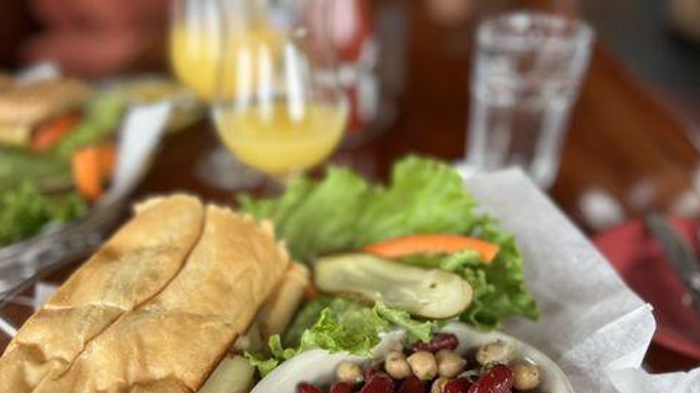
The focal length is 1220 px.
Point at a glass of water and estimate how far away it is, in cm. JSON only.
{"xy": [525, 92], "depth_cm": 77.4}
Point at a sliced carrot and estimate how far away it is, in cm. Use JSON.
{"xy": [432, 245], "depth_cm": 57.4}
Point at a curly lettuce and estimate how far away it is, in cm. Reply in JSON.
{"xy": [387, 219], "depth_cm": 62.0}
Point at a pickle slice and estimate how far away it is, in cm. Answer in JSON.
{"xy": [394, 284], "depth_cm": 55.9}
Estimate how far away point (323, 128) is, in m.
0.697
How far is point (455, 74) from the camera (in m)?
0.898
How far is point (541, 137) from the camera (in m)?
0.774
